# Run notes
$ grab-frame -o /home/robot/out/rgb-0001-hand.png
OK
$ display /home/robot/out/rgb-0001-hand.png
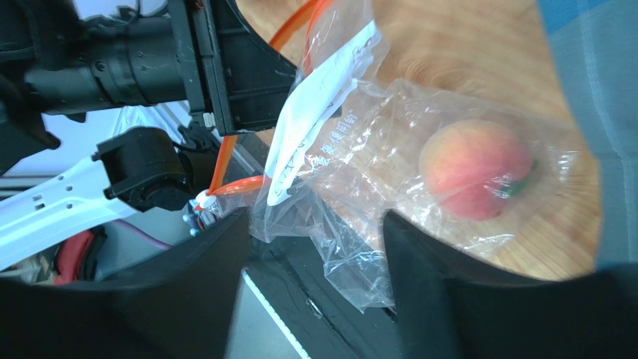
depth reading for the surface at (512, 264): 26.2 centimeters.
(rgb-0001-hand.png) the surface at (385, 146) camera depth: 31.8 centimeters.
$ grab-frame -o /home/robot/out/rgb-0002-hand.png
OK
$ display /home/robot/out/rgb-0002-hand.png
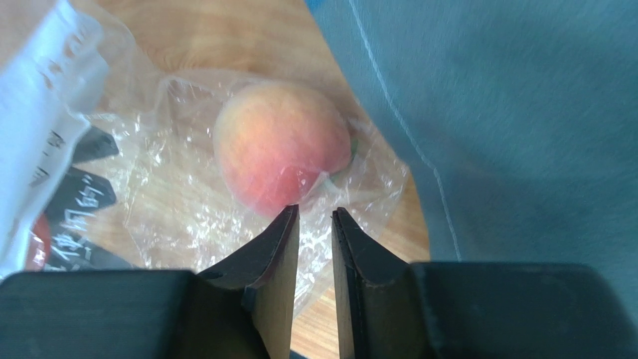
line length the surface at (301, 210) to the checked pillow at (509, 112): 15.9 centimeters.
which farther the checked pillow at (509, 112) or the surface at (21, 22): The surface at (21, 22).
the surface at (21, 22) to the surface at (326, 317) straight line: 32.0 centimeters.
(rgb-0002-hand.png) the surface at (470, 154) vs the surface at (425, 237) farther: The surface at (425, 237).
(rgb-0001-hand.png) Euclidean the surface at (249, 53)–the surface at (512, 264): 25.9 centimeters.
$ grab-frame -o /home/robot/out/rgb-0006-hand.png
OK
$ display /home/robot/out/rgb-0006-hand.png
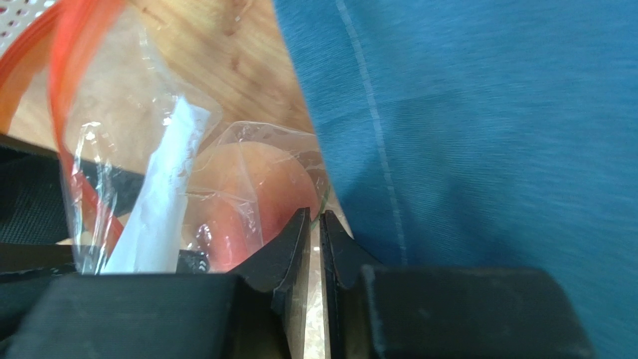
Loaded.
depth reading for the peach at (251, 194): 16.5 centimeters.
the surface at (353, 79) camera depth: 9.7 centimeters.
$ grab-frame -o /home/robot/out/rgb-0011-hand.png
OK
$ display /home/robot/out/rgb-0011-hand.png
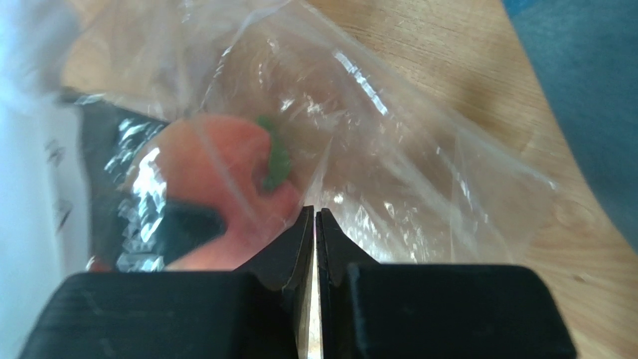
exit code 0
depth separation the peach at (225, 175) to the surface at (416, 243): 2.5 centimeters.
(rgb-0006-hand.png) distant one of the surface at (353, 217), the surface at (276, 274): The surface at (353, 217).
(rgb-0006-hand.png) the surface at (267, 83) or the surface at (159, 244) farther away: The surface at (267, 83).
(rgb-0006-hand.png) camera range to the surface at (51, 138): 25.7 centimeters.
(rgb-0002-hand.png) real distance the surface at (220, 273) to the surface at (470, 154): 8.2 centimeters.
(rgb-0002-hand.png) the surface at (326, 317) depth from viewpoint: 23.9 centimeters.
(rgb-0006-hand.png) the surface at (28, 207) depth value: 14.7 centimeters.
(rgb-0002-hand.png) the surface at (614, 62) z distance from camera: 6.4 centimeters.
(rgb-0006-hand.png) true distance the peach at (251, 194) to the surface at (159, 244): 5.1 centimeters.
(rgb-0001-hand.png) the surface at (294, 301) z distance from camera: 39.0 centimeters.
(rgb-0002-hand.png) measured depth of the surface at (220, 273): 7.5 centimeters.
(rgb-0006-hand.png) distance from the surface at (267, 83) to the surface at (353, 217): 12.3 centimeters.
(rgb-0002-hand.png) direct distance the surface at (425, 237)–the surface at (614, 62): 16.2 centimeters.
